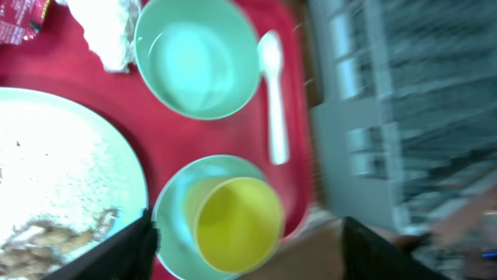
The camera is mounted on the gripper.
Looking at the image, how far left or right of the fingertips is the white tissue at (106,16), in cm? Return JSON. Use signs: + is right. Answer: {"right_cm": -11.6}
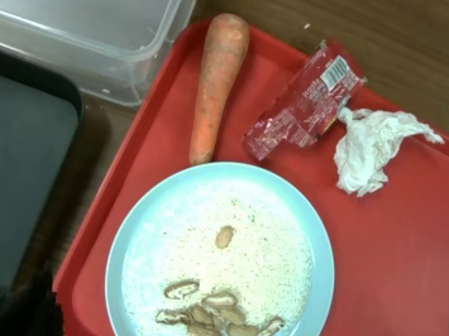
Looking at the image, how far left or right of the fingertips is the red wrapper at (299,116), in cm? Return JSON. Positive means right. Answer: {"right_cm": 3.7}
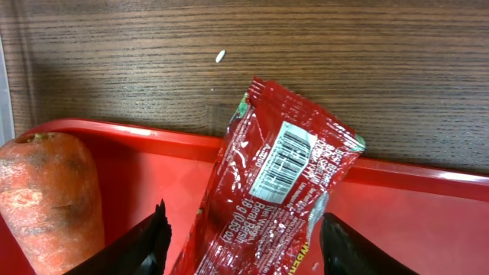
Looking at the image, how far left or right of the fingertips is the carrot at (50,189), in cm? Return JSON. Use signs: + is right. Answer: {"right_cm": -7.6}
